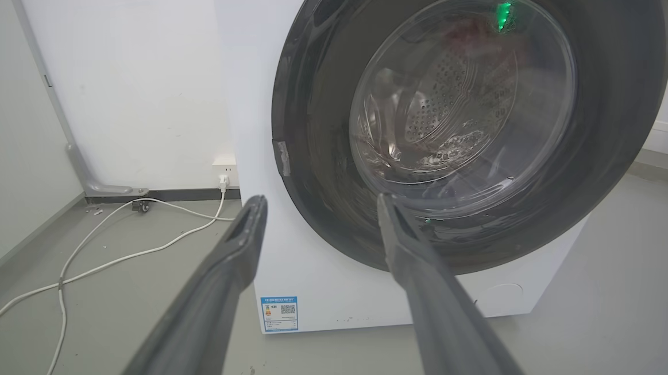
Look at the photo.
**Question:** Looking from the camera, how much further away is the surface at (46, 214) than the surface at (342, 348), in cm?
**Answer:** 28.6 cm

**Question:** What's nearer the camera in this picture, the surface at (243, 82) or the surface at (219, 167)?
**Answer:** The surface at (243, 82)

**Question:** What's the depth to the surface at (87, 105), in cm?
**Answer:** 91.7 cm

